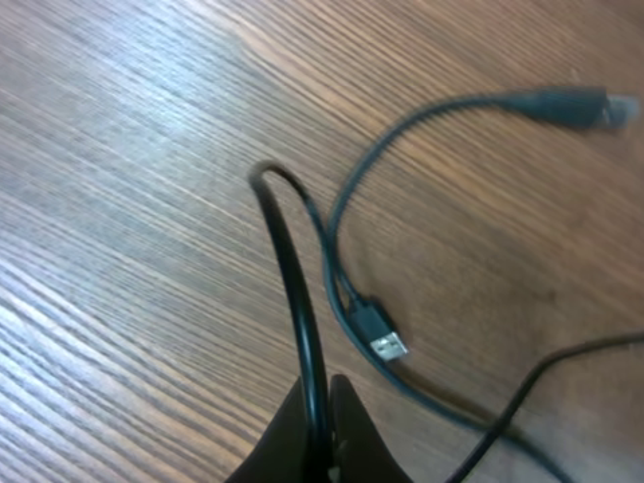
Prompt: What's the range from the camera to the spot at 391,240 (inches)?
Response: 7.2 inches.

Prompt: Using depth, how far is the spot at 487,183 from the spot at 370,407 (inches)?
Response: 4.2 inches.

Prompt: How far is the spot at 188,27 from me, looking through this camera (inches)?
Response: 6.9 inches.

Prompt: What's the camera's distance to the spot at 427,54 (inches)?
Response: 7.0 inches.

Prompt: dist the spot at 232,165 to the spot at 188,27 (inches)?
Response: 2.3 inches.

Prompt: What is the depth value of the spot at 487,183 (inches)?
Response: 7.2 inches.

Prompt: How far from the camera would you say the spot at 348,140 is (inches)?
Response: 7.1 inches.

